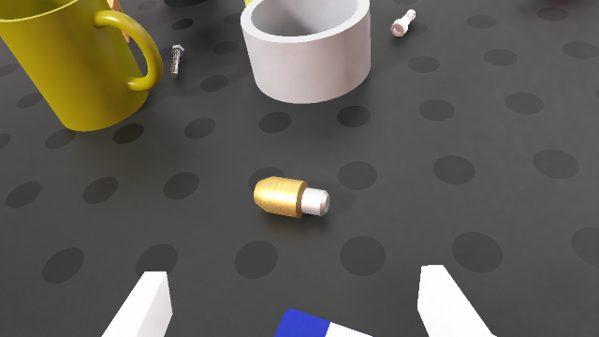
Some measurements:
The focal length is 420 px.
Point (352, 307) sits 189 millimeters from the camera.
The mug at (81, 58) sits 274 millimeters from the camera.
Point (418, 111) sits 274 millimeters from the camera.
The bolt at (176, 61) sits 350 millimeters from the camera.
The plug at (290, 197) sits 215 millimeters from the camera.
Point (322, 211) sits 215 millimeters from the camera.
